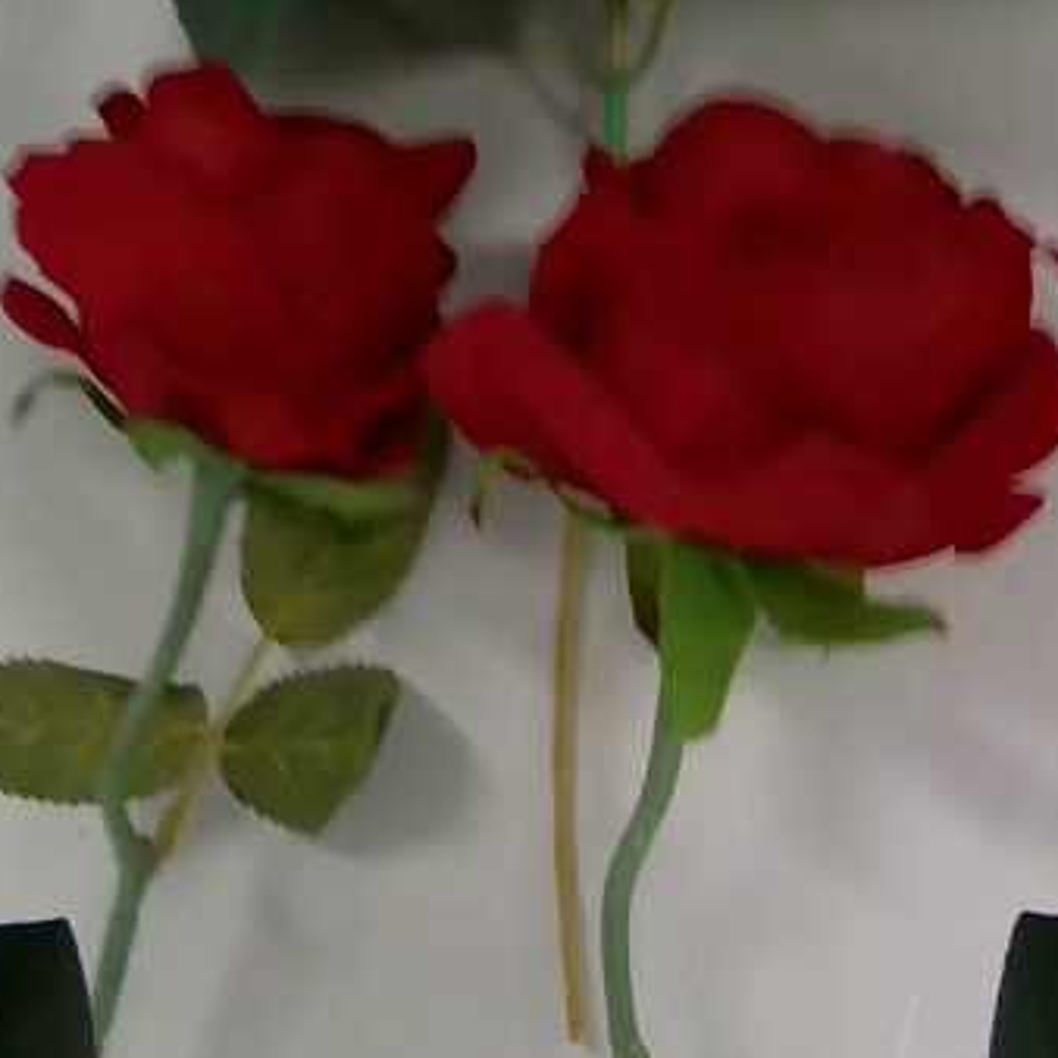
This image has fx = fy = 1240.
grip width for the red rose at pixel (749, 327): 7 cm.
